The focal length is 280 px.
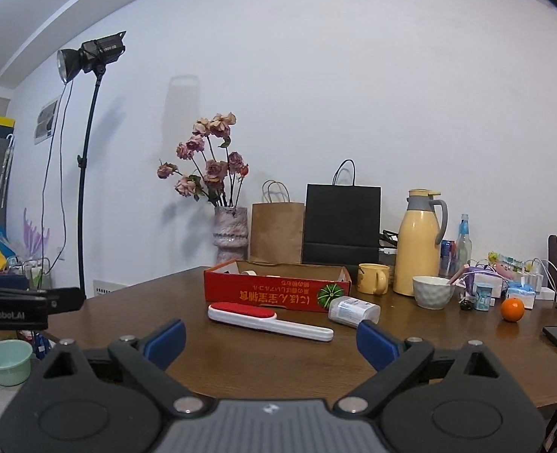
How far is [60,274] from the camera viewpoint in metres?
1.446

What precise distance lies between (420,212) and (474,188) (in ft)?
1.284

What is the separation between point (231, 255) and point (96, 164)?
104.5 centimetres

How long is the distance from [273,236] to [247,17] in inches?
43.60

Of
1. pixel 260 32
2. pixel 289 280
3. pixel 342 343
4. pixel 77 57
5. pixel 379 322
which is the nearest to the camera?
pixel 342 343

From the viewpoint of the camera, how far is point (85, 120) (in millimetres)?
1385

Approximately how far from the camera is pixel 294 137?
3.493 ft

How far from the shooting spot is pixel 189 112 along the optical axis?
3.887 ft

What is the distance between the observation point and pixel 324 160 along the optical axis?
1.035 m

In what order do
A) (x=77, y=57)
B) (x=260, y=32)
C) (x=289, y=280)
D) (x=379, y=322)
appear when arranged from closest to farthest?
(x=379, y=322)
(x=289, y=280)
(x=77, y=57)
(x=260, y=32)

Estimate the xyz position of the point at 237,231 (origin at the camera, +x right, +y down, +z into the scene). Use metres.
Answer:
(-0.148, 0.017, 1.009)

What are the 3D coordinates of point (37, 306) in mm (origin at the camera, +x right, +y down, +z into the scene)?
(-155, 46, 124)

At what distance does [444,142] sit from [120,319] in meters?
1.170

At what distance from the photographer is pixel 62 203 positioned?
1432 millimetres

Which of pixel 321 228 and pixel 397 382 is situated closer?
pixel 397 382

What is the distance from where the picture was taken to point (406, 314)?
0.570 m

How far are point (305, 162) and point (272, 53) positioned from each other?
1.801 feet

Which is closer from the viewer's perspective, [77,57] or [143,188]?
[77,57]

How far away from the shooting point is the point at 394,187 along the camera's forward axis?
0.972m

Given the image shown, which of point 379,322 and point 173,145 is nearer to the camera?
point 379,322

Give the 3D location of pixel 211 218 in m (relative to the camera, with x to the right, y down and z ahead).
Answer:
(-0.280, -0.037, 1.154)

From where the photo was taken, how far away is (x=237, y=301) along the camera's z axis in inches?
23.99

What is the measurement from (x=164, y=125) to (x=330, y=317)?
1167mm
